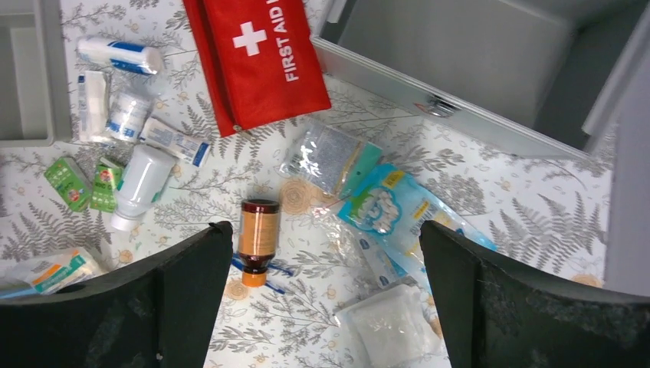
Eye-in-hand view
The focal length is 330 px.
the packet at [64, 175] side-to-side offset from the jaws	left: 32.5cm
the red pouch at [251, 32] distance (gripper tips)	30.6cm
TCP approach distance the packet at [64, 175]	18.8cm
